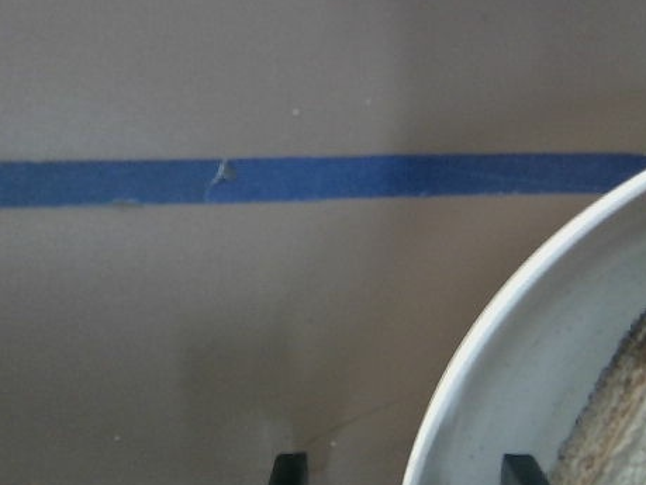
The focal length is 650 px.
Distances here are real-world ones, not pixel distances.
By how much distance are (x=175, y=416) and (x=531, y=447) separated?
0.294 feet

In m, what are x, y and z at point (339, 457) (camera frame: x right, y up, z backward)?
(0.004, -0.055, -0.166)

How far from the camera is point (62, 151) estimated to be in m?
0.14

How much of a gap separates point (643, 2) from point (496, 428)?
0.11 m

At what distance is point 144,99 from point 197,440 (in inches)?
3.22

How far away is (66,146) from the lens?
14.2 centimetres

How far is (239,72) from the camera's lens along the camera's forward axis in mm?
143

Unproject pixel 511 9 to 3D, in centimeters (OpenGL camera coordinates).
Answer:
(4.2, 5.3, -14.7)

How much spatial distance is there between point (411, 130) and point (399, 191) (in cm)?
1.4

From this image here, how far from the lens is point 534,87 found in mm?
151

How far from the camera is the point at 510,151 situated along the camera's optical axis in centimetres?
15.4

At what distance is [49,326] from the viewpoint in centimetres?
15.0

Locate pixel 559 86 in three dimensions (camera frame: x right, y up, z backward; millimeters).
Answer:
(55, 37, -152)

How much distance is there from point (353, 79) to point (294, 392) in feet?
0.25

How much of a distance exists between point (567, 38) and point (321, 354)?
3.72 inches

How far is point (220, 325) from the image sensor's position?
0.15 m

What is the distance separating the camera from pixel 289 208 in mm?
151

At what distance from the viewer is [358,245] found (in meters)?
0.15
